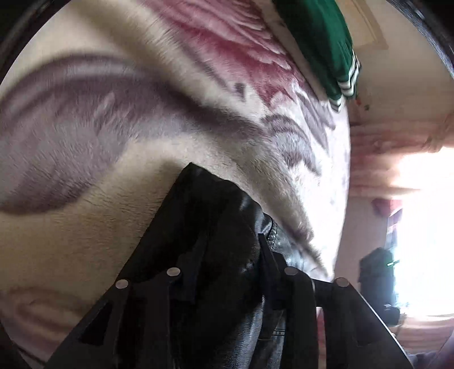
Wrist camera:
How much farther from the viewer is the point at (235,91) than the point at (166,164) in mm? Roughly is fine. 31
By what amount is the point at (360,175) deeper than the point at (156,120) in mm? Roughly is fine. 896
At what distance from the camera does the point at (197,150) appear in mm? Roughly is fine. 139
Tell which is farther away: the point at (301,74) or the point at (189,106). point at (301,74)
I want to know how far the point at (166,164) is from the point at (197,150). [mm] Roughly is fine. 29
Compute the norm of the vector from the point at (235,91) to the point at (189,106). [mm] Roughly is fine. 56
